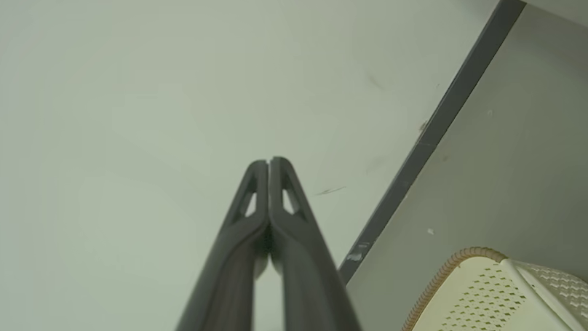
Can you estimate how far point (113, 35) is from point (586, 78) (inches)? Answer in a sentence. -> The straight-line distance between point (586, 78) and point (113, 35) is 24.1 in.
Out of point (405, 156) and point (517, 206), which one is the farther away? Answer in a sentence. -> Given point (405, 156) and point (517, 206), the farther one from the lens is point (405, 156).
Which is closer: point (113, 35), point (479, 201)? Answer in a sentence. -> Weighing point (113, 35) against point (479, 201) for camera distance, the nearer is point (113, 35).
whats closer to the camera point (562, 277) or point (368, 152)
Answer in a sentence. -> Point (562, 277) and point (368, 152) differ in depth, and the closer of them is point (562, 277).
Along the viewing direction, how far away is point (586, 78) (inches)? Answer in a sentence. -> Along the camera's viewing axis, point (586, 78) is 18.9 in out.
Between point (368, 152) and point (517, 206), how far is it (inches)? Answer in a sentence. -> The distance separating point (517, 206) and point (368, 152) is roughly 9.7 in.
